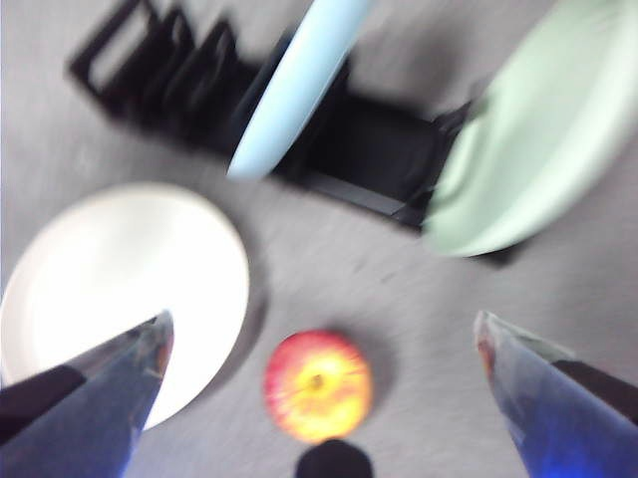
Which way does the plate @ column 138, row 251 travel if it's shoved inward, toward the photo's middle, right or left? Right
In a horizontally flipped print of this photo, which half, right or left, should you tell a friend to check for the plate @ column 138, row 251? Right
